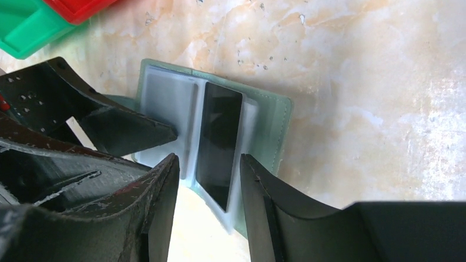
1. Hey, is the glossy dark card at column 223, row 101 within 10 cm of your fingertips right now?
Yes
